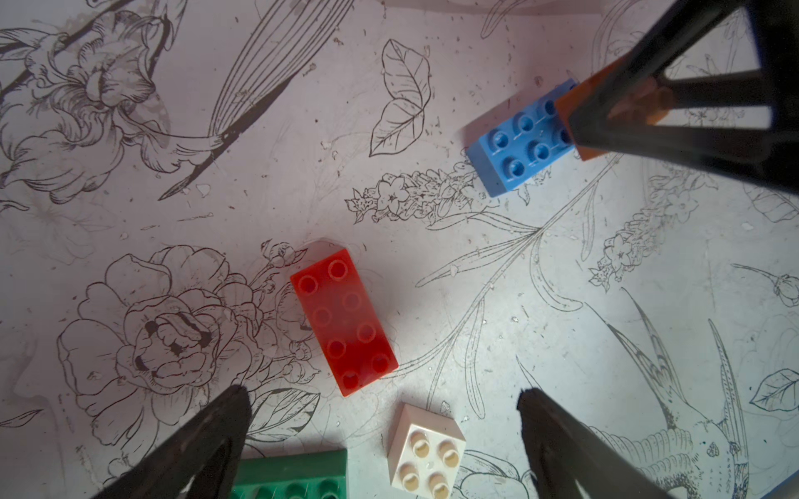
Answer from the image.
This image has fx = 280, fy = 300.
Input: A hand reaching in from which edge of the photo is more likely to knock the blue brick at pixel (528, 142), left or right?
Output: Right
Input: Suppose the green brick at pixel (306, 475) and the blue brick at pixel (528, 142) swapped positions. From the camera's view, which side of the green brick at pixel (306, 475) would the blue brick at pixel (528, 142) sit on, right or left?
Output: Left
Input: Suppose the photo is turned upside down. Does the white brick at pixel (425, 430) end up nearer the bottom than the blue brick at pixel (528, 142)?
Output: No
